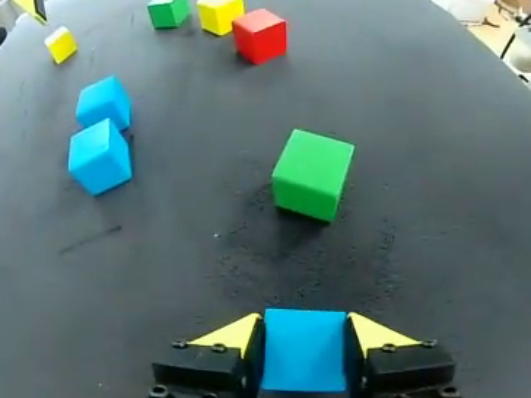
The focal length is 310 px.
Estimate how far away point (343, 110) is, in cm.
19.4
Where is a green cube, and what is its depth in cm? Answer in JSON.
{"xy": [314, 174], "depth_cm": 13.6}
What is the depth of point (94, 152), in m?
0.143
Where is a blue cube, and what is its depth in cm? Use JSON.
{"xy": [304, 349], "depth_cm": 10.1}
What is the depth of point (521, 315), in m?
0.129
